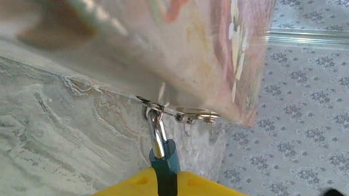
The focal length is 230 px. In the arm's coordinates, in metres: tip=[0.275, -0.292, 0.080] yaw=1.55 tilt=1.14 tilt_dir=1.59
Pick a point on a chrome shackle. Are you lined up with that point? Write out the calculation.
Chrome shackle: at (158, 132)
Going straight down, the gripper lands at: (53, 143)
Offset right in the picture ≈ 0.004 m
Offset up in the picture ≈ 0.021 m
Picture right, in the arm's axes = (cos(yaw), sin(yaw)) = (cos(1.55), sin(1.55)) = (0.021, 1.000)
Picture up, in the arm's axes = (-sin(yaw), cos(yaw)) = (-1.000, 0.021)
Move = offset right × picture right + offset up × picture up = 0.004 × (0.021, 1.000) + 0.021 × (-1.000, 0.021) = (-0.021, 0.004) m
New position = tip + move = (0.275, -0.292) + (-0.021, 0.004) = (0.254, -0.288) m
Distance to move = √((-0.021)² + 0.004²) = 0.021 m
Lined up (within 0.02 m)? 0.021 ≥ 0.02, so no
